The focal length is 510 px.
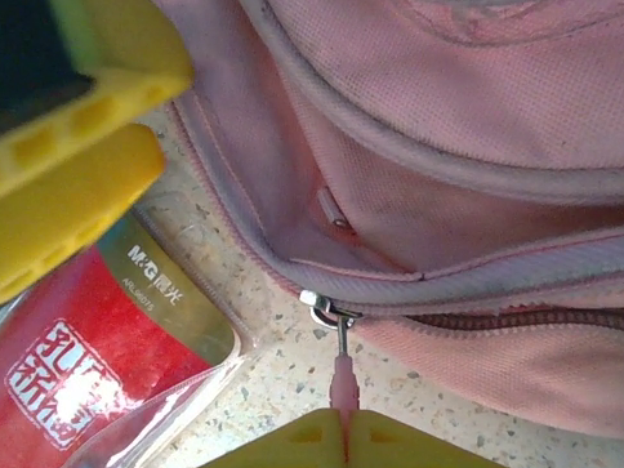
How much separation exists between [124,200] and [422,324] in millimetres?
87

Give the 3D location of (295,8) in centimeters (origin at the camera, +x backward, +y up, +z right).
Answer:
(-10.8, 4.8, -0.3)

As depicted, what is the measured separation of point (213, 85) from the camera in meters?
0.12

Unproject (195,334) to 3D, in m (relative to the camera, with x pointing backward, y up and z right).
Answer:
(-0.168, -0.033, -0.038)

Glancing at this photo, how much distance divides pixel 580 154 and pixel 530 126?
0.01m

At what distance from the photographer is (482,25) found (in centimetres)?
9.3

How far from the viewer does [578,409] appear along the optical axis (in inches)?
4.64

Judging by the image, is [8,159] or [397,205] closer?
[8,159]

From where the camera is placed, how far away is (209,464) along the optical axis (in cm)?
7.1

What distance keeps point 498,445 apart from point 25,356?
0.17 metres

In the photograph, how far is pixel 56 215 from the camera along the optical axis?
13.3 cm

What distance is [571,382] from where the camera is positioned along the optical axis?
11.4cm

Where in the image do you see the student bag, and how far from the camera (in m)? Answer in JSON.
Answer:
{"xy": [507, 105], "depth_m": 0.094}

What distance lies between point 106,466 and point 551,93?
0.586ft

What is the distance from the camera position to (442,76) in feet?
0.33

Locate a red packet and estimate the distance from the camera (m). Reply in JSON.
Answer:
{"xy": [70, 375], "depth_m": 0.180}

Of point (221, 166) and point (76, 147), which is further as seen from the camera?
point (221, 166)

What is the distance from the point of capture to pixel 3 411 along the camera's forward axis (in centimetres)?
18.7

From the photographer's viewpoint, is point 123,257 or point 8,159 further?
point 123,257
